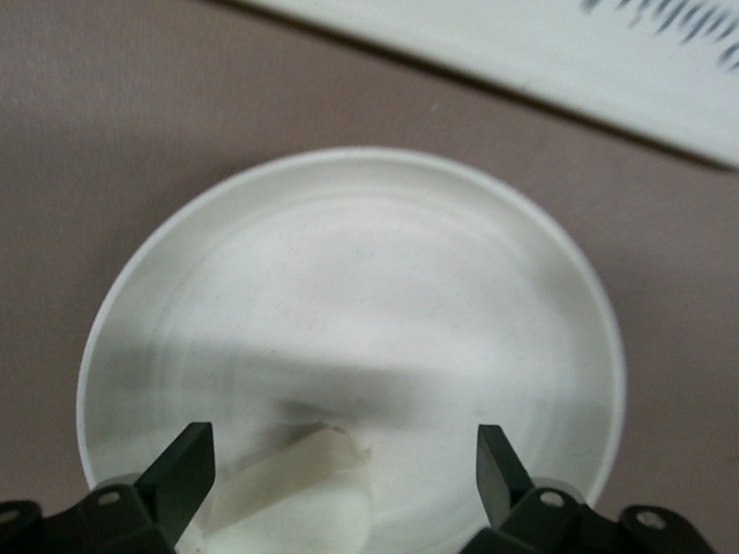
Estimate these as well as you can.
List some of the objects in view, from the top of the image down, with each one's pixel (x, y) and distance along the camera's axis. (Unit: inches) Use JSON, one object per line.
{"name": "white board", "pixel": [666, 72], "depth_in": 6.4}
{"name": "white plate", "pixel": [404, 302], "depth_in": 7.1}
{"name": "pale yellow object", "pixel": [310, 461], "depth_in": 7.2}

